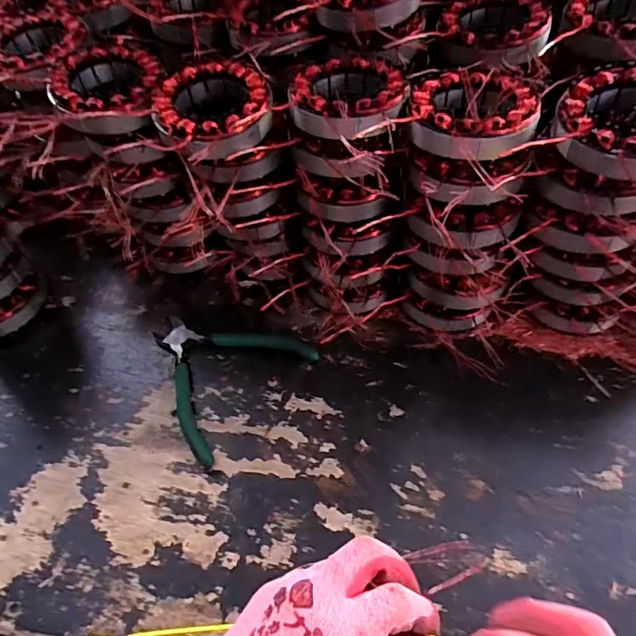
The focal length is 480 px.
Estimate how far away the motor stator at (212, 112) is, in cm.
36.1
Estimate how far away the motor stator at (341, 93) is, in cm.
35.3
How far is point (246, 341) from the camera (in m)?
0.421
